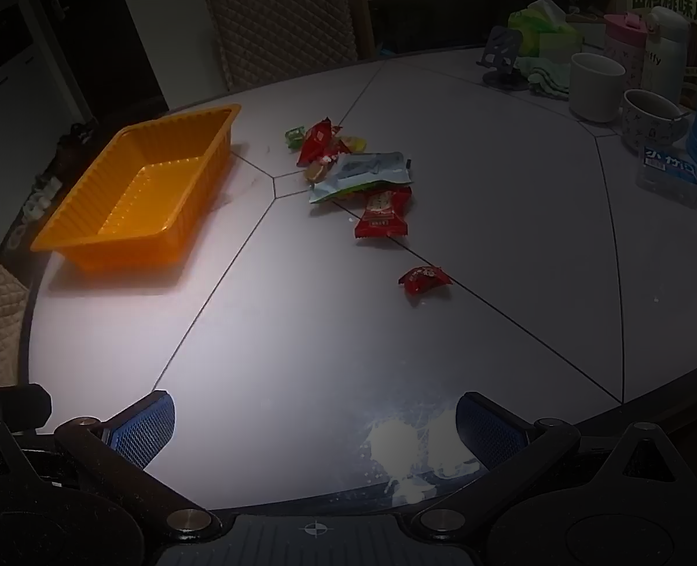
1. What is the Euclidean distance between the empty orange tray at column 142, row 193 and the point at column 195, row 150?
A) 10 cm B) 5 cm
A
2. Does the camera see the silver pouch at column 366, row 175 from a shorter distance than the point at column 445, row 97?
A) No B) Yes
B
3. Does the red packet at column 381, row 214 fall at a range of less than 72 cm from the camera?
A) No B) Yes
B
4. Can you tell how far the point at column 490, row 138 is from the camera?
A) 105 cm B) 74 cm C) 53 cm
C
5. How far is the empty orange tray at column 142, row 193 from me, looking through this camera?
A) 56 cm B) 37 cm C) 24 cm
A
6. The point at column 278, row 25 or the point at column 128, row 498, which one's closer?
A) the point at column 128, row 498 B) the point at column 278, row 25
A
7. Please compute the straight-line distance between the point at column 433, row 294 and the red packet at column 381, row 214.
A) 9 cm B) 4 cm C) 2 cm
A
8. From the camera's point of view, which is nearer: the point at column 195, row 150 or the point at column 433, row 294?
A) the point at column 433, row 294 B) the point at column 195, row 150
A
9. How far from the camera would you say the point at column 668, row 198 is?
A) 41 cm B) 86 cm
A
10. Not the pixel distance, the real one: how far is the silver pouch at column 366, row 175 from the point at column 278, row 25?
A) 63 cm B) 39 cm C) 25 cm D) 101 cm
D
